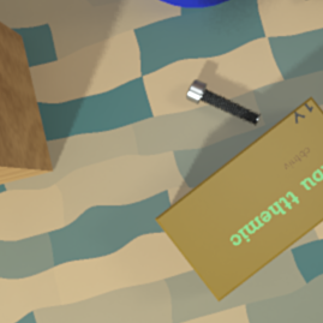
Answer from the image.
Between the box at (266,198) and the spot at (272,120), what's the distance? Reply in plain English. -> Taking depth into account, the box at (266,198) and the spot at (272,120) are 3.6cm apart.
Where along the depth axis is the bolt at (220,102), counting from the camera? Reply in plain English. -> The estimated depth of the bolt at (220,102) from the camera is 22.1cm.
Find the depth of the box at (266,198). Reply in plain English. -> The distance from the camera to the box at (266,198) comes out to 19.9cm.
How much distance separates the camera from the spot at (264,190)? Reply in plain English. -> Relative to the camera, the spot at (264,190) sits at a depth of 19.9cm.
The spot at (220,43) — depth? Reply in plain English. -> From the viewpoint of this photo, the spot at (220,43) is 22.8cm away.
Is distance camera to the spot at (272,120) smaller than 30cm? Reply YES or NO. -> YES.
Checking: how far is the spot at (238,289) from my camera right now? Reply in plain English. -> The spot at (238,289) is at a depth of 22.3cm.
